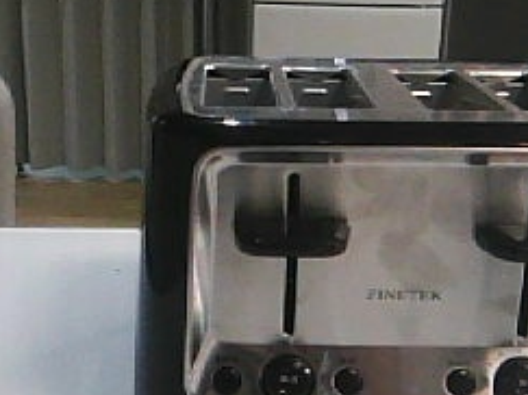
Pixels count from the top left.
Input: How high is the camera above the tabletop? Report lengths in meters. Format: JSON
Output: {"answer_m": 0.263}
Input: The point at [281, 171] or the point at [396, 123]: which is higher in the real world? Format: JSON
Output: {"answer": "point at [396, 123]"}
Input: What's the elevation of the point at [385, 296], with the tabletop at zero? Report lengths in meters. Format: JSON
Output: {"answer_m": 0.089}
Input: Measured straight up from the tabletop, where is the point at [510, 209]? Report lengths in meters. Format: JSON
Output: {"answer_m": 0.134}
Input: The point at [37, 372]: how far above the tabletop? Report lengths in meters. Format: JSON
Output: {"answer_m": 0.000}
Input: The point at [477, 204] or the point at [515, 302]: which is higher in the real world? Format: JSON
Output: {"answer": "point at [477, 204]"}
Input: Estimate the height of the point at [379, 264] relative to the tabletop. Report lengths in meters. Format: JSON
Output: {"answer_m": 0.106}
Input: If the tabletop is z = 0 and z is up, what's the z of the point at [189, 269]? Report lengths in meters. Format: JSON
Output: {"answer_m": 0.102}
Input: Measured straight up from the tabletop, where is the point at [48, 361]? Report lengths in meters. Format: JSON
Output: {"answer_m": 0.000}
